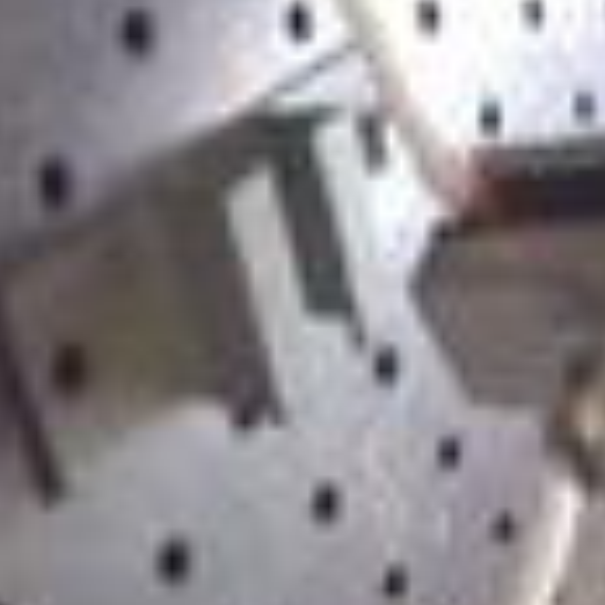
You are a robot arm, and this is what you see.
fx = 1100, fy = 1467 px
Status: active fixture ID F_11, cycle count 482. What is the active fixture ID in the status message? The active fixture ID is F_11.
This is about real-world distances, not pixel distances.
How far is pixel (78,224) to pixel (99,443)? It's about 0.03 metres.
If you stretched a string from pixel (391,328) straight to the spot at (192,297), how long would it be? ~0.05 metres
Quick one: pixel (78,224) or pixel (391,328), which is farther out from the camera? Pixel (391,328) is the farther one.
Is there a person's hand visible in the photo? No, there is no hand in view.
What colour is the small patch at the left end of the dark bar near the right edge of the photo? The small patch is reddish-orange.
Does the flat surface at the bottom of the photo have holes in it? Yes, several round holes are visible in it.
